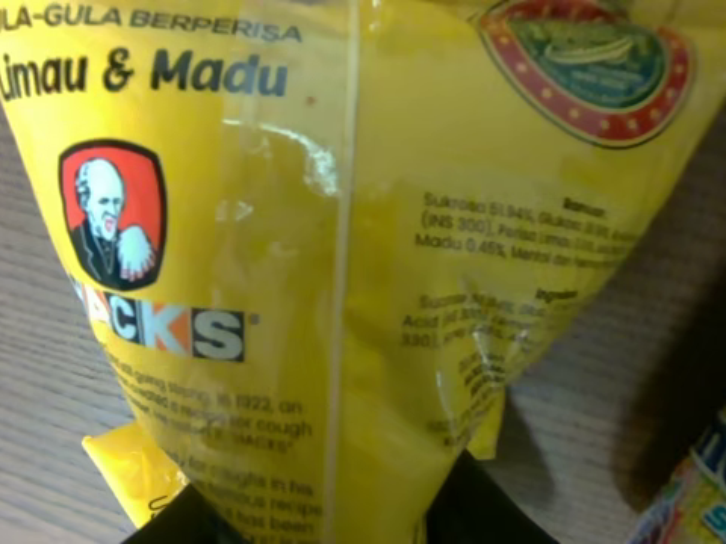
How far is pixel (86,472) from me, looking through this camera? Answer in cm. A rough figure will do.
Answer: 14 cm
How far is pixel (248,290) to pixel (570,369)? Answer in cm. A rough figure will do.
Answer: 8 cm
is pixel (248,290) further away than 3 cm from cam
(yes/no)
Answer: yes
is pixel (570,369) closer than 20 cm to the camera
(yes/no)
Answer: yes
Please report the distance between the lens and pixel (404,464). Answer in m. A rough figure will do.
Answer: 0.06 m
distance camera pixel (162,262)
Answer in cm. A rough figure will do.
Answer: 6 cm
